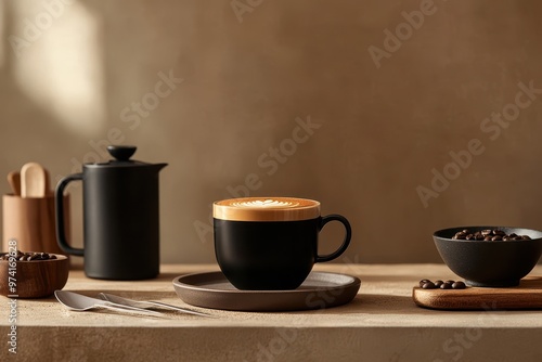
Prompt: Depth-wise, the black coffee cup or the wooden scoop at column 34, row 180: which comes first?
Response: the black coffee cup

Prompt: What distance separates the pot lid from the camera? No need to be exact.
Response: 1.4m

Prompt: For the wooden scoop at column 34, row 180, is its width over 0.016m? Reply YES or NO.
Response: YES

